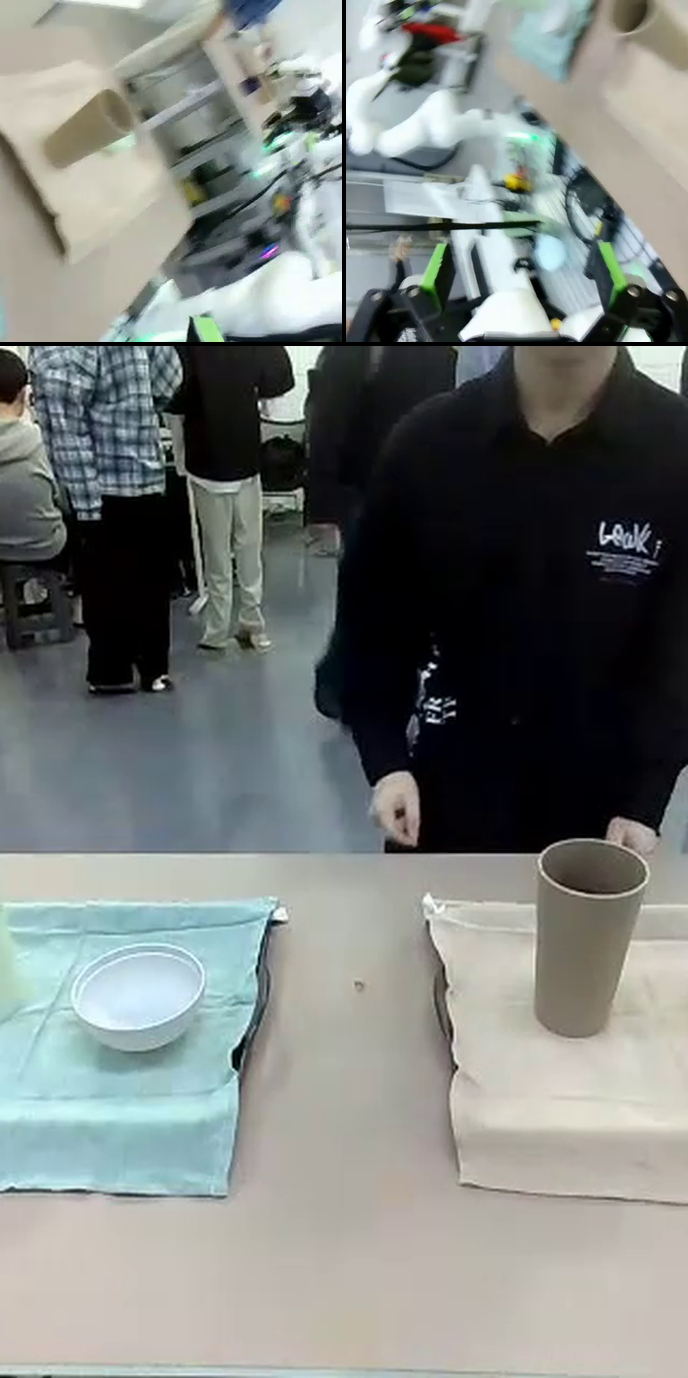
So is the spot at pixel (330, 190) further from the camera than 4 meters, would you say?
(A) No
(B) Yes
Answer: A
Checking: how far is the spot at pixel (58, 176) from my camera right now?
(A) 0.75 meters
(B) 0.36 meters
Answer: A
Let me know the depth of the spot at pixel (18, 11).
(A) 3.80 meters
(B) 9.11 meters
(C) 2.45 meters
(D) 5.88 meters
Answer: C
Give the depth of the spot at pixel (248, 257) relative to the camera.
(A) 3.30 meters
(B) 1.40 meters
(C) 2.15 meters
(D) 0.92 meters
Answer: A
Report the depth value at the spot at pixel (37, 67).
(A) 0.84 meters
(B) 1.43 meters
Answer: A
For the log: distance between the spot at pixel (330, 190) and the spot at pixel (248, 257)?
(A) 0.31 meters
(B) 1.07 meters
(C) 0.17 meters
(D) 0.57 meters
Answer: B
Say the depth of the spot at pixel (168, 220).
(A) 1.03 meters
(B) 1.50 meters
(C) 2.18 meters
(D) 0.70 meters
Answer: A
